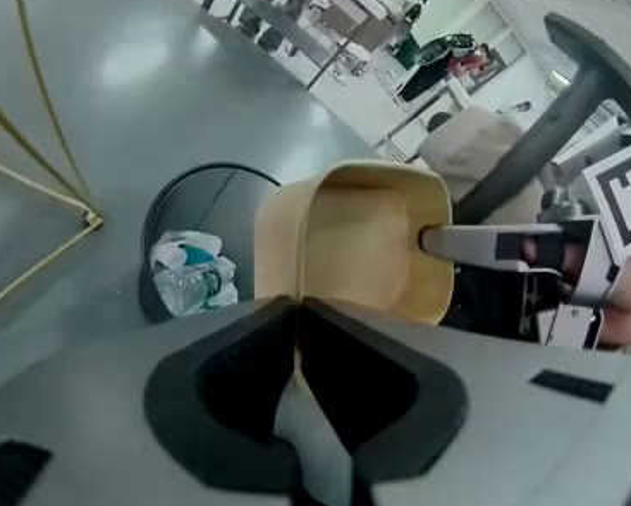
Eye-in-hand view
the container seen at [356, 241] depth (from camera):
0.197 m
line length the container seen at [356, 241] to the bin seen at [195, 238]:
0.344 m
the bin seen at [195, 238] z distance from camera:
0.439 m
the spot at pixel [320, 119] observed depth:
0.990 m
camera range to the spot at pixel [432, 231]:
0.201 m
estimated 3D distance, the spot at pixel [320, 119] to the spot at pixel [432, 231]:
0.959 m
the spot at pixel [401, 265] depth (from camera):
0.219 m
